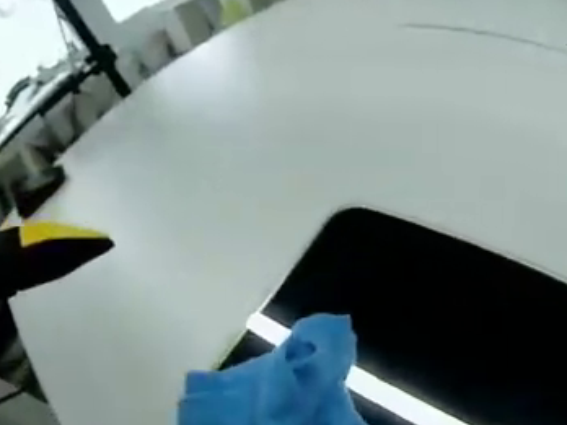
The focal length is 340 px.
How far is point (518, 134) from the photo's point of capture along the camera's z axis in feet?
0.680

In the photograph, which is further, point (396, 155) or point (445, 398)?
point (396, 155)

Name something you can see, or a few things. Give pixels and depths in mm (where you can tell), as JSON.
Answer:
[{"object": "blue cleaning cloth", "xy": [287, 383], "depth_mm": 105}, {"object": "mirror", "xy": [507, 360]}]

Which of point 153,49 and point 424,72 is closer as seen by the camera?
point 424,72

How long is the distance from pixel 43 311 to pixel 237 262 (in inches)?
7.60

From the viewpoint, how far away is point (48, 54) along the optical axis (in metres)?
2.878

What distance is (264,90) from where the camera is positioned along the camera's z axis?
370 mm

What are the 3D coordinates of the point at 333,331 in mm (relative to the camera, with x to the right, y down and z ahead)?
(20, 46, 127)

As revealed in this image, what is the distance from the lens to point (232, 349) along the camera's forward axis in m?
0.156

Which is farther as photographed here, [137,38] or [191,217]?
[137,38]

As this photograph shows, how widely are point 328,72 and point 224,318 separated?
292 millimetres

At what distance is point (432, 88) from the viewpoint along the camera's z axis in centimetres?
27.7

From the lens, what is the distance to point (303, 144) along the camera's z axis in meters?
0.265

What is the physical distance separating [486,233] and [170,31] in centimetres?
481.3

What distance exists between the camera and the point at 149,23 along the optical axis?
378.7cm

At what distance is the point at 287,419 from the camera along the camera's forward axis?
0.099 metres

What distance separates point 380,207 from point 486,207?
0.063 meters

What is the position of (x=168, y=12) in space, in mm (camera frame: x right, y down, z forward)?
(-1393, -2707, 3771)
